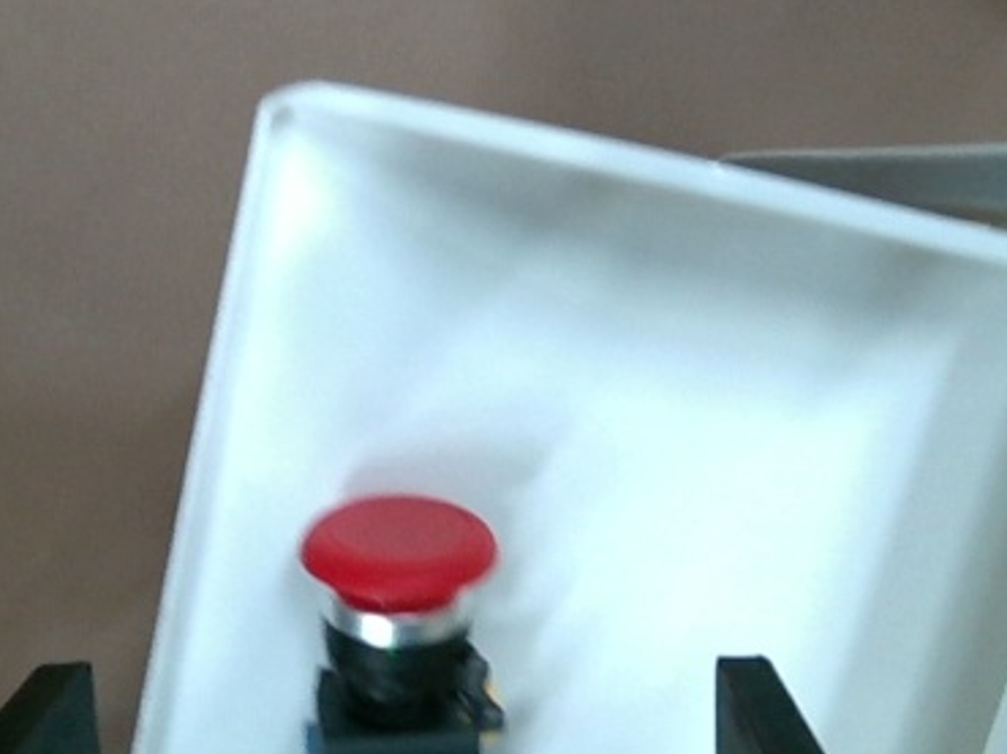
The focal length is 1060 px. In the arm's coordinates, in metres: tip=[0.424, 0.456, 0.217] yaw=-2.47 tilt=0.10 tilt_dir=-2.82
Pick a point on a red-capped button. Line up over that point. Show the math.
Red-capped button: at (393, 551)
Going straight down, the gripper lands at: (396, 579)
Offset right in the image ~ 0.000 m
Offset up in the image ~ 0.003 m
Image right, in the arm's axes = (cos(yaw), sin(yaw)) = (cos(-2.47), sin(-2.47)) = (-0.783, -0.622)
Image up, in the arm's axes = (-sin(yaw), cos(yaw)) = (0.622, -0.783)
Move = offset right * image right + offset up * image up = 0.000 * (-0.783, -0.622) + 0.003 * (0.622, -0.783) = (0.002, -0.002) m
Target = tip + move = (0.424, 0.456) + (0.002, -0.002) = (0.426, 0.454) m
Distance to move = sqrt(0.002**2 + (-0.002)**2) = 0.003 m
Lined up already (within 0.02 m)? 0.003 < 0.02, so yes
